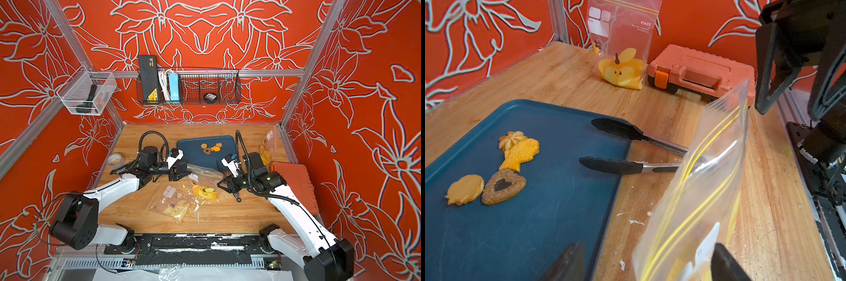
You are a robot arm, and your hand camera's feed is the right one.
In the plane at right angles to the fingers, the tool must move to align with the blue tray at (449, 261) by 0.219 m left and 0.125 m down.
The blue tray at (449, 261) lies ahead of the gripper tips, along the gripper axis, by 0.079 m.
